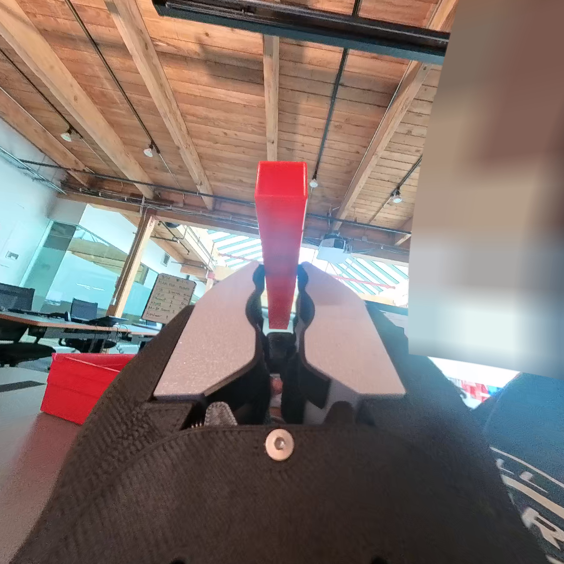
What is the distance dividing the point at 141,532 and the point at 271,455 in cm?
2.4

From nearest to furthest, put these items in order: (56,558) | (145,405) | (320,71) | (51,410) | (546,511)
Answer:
1. (56,558)
2. (145,405)
3. (546,511)
4. (51,410)
5. (320,71)

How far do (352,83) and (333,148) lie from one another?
31.00 inches

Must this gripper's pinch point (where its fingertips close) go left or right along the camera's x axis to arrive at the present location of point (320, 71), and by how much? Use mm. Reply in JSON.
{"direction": "right", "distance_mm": 369}

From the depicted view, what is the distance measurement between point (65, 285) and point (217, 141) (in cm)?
412.0

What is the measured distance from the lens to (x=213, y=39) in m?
2.171

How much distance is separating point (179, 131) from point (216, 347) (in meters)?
3.776

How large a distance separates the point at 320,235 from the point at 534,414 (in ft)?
14.893

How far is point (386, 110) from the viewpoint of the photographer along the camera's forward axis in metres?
2.475

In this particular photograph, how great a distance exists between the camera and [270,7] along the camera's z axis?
1.557 meters

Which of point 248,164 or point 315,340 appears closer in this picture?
point 315,340

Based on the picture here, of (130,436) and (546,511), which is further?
(546,511)

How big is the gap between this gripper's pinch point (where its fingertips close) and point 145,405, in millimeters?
99

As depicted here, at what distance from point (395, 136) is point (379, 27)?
1348 mm

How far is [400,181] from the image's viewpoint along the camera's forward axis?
335.4cm

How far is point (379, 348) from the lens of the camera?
7.5 cm

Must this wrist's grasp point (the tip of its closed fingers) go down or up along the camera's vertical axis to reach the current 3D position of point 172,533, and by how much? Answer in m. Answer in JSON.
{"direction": "down", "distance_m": 0.051}

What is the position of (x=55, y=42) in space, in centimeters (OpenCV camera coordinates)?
(-235.0, -248.7, 245.7)

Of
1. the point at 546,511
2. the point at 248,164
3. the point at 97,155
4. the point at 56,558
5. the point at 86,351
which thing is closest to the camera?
the point at 56,558

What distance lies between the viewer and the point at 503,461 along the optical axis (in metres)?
0.215

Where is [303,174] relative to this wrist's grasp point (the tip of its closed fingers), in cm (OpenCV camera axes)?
(0.8, -3.0, -5.7)

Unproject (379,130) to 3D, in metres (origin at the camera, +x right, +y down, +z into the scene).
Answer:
(1.074, -1.679, 2.618)

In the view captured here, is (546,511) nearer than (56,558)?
No

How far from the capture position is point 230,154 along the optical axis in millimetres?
3505

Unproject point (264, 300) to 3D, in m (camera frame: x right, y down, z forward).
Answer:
(-0.013, 0.013, 0.173)

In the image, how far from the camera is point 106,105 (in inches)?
121.62

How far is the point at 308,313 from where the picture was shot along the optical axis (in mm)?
98
